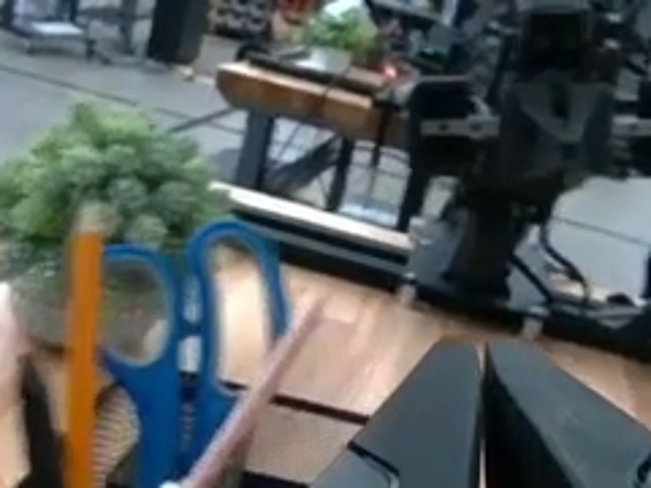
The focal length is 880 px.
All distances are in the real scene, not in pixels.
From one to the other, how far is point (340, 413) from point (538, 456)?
364 mm

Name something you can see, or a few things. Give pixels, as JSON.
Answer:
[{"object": "scissors", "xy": [188, 345]}]

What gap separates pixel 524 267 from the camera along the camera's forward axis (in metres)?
0.760

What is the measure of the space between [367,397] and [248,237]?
0.253 m

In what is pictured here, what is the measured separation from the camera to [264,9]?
183.50 inches

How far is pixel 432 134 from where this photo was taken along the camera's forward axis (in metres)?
0.582

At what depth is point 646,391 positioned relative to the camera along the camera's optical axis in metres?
0.661

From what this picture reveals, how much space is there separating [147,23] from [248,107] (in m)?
3.195

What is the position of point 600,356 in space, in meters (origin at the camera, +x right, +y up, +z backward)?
(0.229, -0.093, -0.710)

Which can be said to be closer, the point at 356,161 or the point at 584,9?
the point at 584,9

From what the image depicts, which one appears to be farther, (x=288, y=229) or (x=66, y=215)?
(x=288, y=229)

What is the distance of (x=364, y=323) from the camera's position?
67.7cm

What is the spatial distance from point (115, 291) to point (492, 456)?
436mm

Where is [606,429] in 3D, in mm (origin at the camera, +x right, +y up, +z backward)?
(25, -16, -76)

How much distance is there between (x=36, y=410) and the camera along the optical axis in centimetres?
26.8

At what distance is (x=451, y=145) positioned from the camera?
0.592 metres

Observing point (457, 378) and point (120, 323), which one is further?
point (120, 323)

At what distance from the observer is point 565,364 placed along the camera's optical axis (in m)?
0.684
